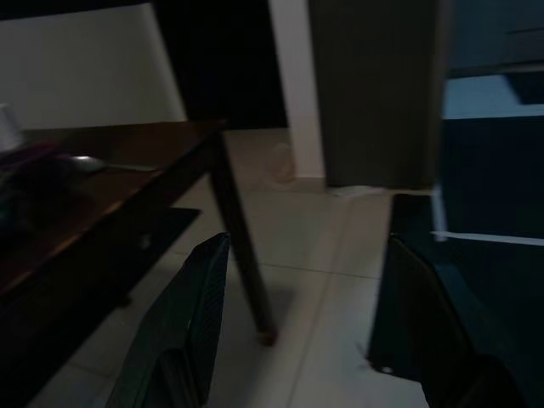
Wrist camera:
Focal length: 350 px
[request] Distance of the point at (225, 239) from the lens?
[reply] 104 mm
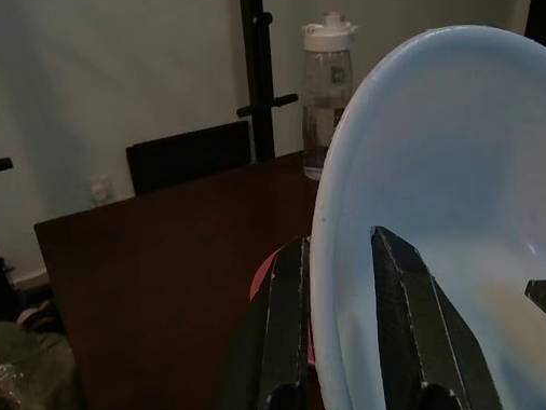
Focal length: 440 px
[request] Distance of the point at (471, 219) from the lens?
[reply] 153 mm
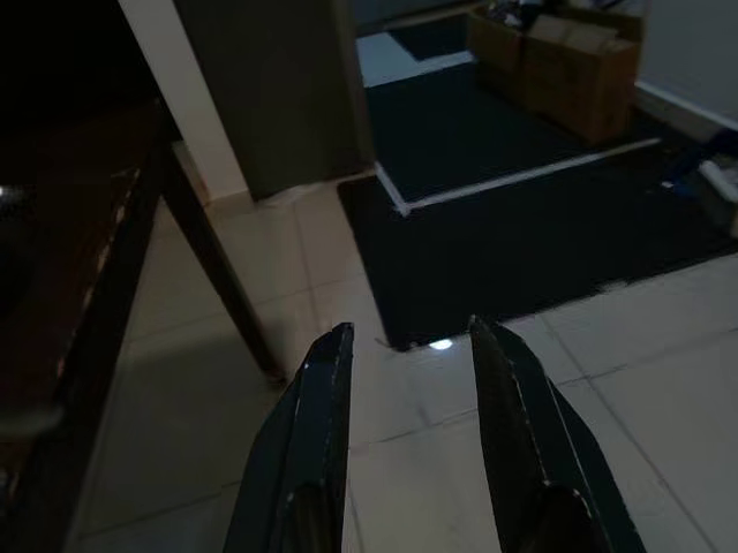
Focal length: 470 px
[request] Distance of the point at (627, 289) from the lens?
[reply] 1084 mm
